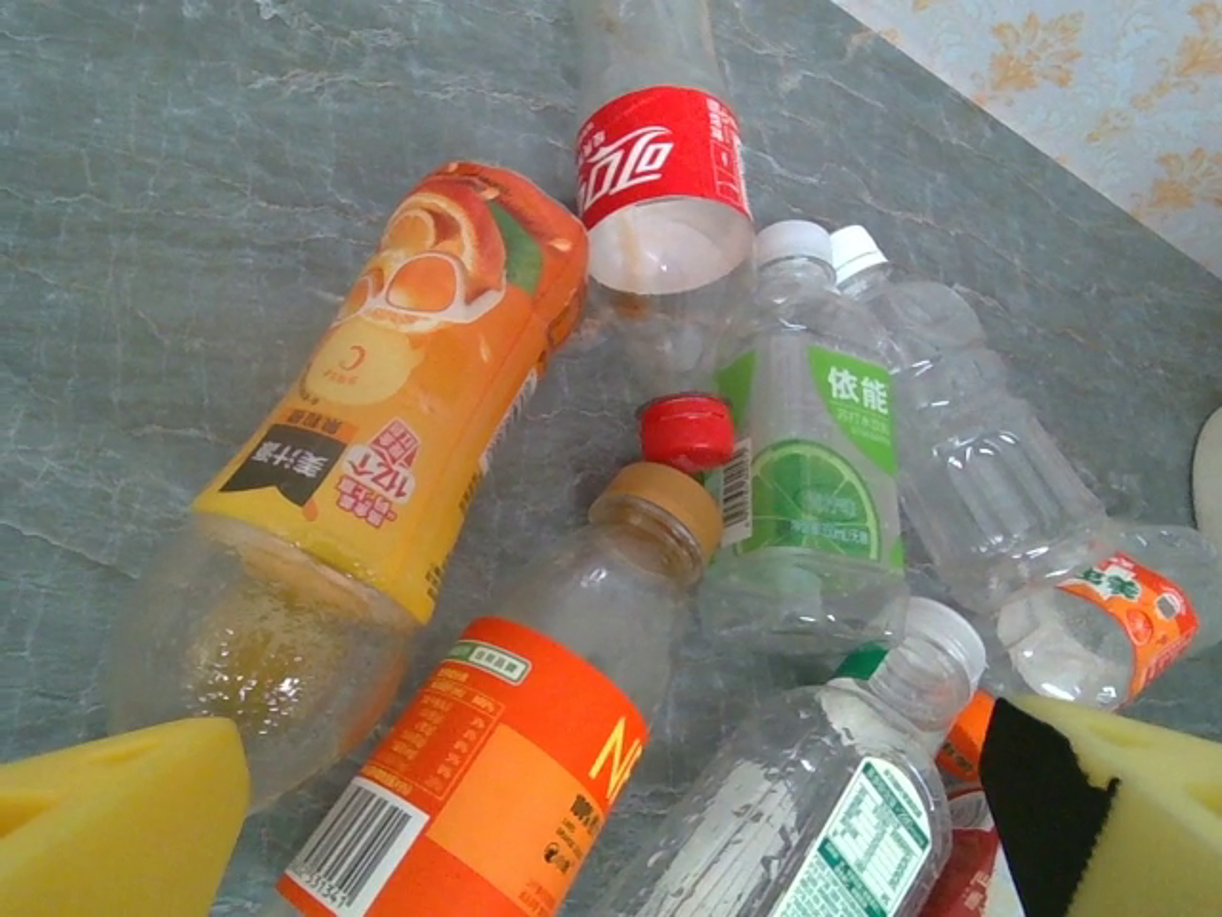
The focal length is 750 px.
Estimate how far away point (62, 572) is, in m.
0.192
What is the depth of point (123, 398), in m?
0.210
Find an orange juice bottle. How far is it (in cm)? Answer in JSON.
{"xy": [277, 612], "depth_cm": 15.6}
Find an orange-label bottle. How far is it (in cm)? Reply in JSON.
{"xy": [472, 812], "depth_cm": 16.0}
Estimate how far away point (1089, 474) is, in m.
0.389
